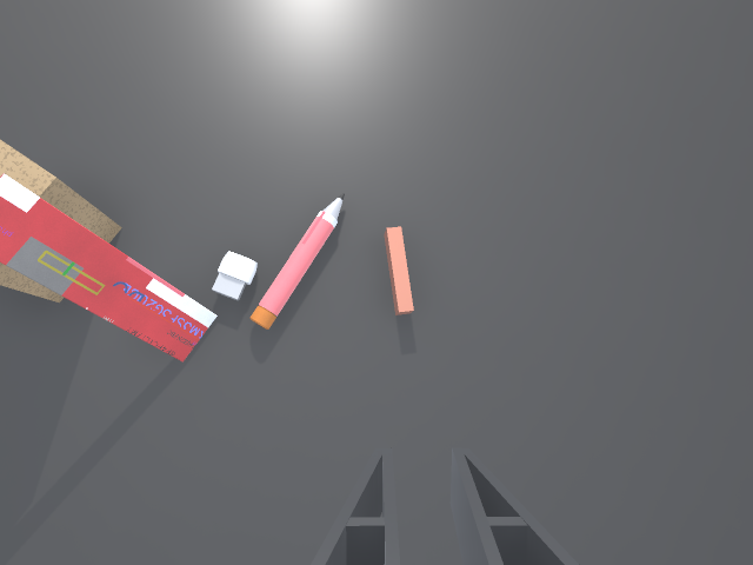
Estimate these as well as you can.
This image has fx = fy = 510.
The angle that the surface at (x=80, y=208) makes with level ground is 90°.
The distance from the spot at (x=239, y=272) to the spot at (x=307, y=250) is 55 mm.
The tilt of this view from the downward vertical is 13°.
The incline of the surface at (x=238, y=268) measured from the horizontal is 1°.
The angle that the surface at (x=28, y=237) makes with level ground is 45°.
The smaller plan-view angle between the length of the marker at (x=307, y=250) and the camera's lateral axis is 59°.
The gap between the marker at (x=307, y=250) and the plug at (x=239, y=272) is 14 mm.
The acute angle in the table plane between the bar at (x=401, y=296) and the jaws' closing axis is 82°.
